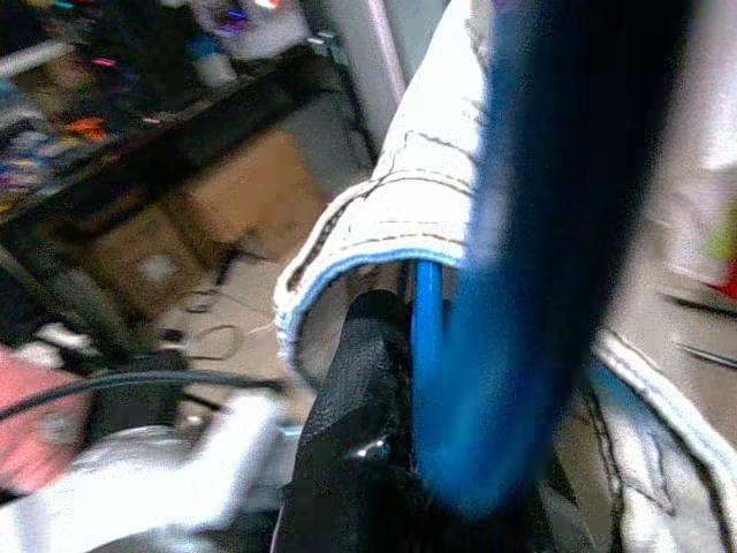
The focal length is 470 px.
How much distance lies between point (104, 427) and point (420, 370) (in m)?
0.239

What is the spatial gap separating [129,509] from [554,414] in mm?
195

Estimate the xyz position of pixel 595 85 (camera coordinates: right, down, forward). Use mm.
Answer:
(30, -24, 61)

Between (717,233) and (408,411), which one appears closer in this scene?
(408,411)

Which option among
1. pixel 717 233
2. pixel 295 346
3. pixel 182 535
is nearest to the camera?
pixel 295 346

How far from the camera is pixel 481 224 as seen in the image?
0.072 meters

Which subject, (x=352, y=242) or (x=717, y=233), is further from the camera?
(x=717, y=233)

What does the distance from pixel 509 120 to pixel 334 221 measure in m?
0.039

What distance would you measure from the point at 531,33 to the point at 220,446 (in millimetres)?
191

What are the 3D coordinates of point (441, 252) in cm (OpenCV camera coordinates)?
(1.3, -0.2, 8.1)

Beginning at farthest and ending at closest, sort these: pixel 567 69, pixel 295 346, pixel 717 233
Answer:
pixel 717 233 → pixel 295 346 → pixel 567 69

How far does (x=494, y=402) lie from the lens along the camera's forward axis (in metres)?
0.070

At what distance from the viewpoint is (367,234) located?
80mm

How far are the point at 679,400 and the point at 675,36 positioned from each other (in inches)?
2.14

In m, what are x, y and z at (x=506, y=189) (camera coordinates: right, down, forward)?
(0.020, -0.011, 0.068)

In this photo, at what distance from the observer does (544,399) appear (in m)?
0.070

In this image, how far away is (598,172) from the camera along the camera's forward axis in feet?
0.211

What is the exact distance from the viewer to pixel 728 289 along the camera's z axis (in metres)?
0.869

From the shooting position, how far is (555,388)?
7.1 centimetres

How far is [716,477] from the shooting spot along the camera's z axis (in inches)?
2.86

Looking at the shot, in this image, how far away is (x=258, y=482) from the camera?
0.193m

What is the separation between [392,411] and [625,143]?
49 millimetres
